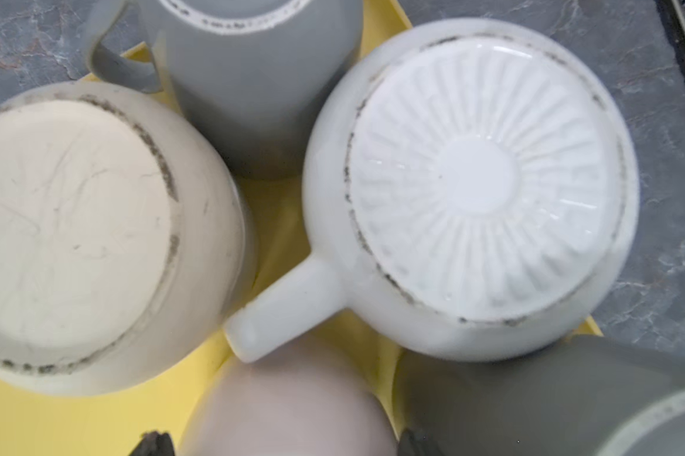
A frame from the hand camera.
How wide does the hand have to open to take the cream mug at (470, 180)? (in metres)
~0.087 metres

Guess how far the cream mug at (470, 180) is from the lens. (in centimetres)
~10.3 centimetres

